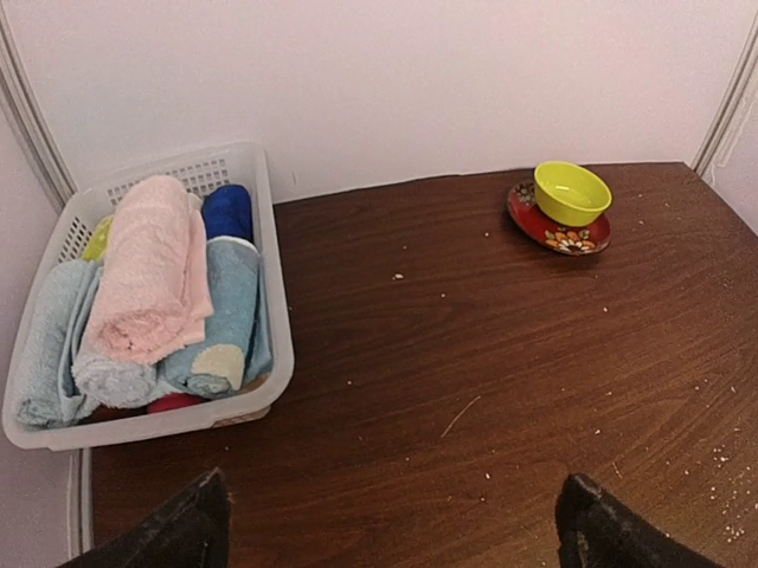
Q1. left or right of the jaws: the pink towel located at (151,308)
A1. left

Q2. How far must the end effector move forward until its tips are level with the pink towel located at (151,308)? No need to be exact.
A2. 5in

